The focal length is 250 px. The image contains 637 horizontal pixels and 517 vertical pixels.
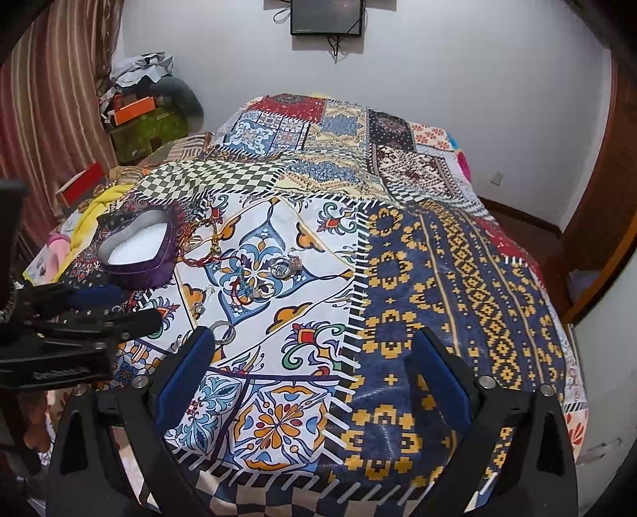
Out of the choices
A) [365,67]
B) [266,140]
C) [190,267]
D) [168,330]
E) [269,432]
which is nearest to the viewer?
[269,432]

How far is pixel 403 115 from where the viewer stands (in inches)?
47.68

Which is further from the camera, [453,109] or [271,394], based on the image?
[453,109]

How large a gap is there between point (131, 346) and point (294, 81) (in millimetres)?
1570

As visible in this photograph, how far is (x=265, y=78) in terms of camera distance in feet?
3.954

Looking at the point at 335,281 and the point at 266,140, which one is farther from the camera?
the point at 266,140

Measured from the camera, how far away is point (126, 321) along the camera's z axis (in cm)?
12.0

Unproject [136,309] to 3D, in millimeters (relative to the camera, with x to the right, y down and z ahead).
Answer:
(-167, 45, 191)

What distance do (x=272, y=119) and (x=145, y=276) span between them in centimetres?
60.8

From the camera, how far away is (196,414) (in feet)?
0.412

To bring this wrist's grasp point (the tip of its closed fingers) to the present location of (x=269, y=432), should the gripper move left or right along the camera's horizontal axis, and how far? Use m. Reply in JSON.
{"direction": "left", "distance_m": 0.023}

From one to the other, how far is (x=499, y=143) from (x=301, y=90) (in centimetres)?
131.5

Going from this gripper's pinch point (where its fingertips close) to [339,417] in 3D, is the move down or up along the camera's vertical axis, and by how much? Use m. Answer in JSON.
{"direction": "down", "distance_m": 0.042}

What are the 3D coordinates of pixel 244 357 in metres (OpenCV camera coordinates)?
(-0.048, 0.069, 0.167)

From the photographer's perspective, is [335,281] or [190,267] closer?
[335,281]

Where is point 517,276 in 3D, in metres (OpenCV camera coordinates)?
(0.192, 0.013, 0.168)

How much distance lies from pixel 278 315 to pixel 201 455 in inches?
4.89

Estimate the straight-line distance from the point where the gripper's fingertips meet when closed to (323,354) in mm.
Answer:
27

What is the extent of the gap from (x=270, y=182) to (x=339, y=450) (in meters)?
0.297

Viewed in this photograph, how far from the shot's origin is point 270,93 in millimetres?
1280

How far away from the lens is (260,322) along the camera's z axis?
194 mm

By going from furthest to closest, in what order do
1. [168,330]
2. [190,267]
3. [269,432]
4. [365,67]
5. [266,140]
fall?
[365,67], [266,140], [190,267], [168,330], [269,432]

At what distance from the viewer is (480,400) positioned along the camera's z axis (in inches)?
2.28

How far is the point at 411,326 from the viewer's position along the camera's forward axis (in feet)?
0.466

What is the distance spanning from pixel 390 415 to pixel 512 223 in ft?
6.509

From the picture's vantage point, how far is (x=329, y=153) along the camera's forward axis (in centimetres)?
51.8

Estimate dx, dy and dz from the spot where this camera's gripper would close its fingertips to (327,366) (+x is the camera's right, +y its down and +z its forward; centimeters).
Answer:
(0.9, 2.5, 0.8)
